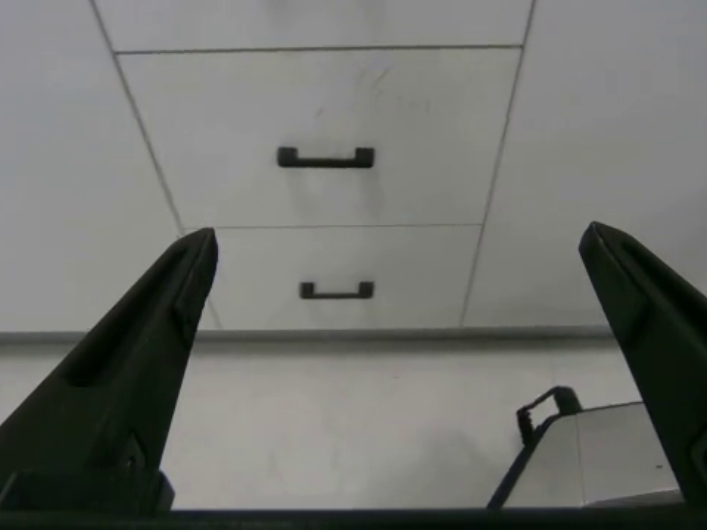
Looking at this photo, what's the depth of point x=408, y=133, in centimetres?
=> 50.1
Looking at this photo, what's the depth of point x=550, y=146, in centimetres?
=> 50.6
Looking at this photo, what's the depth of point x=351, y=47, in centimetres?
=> 44.2
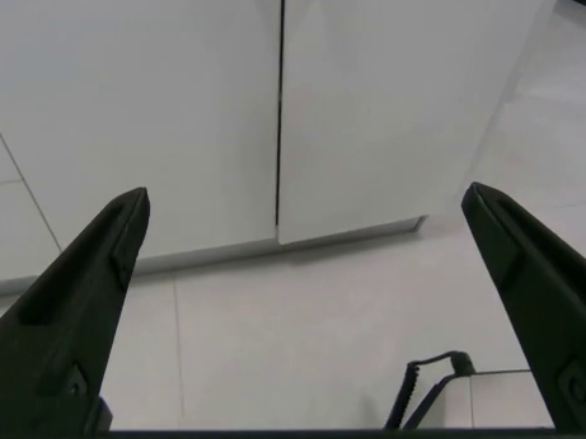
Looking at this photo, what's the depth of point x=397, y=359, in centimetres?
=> 76.9
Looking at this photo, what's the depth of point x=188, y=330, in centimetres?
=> 78.6
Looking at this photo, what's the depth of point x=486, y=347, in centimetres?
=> 79.6
